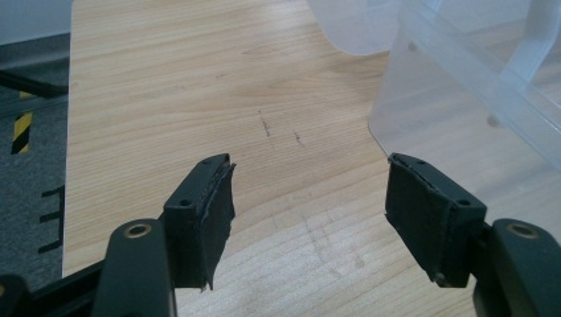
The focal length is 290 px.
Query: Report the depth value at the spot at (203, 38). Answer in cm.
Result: 29.8 centimetres
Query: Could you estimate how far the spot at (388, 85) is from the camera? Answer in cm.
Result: 19.7 centimetres
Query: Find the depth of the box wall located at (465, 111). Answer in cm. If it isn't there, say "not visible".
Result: 14.4 centimetres
